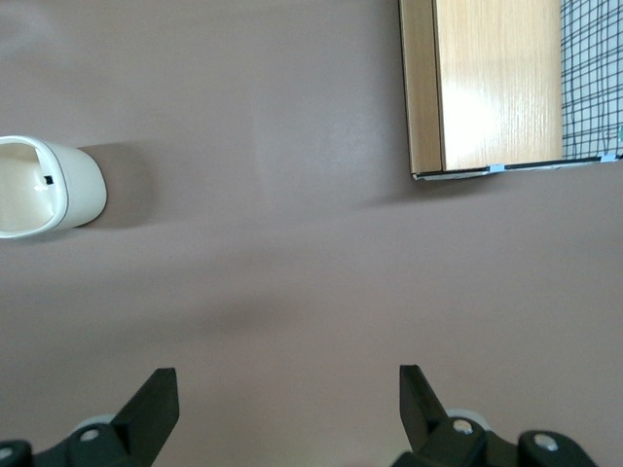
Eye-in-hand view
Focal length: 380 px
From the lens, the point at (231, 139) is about 62 cm away.
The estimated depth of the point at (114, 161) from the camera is 61 cm.
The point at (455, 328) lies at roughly 68 cm from the camera.
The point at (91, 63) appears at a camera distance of 59 cm.
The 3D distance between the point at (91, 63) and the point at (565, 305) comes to 91 cm.
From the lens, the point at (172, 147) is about 61 cm away.
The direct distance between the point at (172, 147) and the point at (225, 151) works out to 9 cm.
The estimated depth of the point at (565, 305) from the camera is 68 cm.
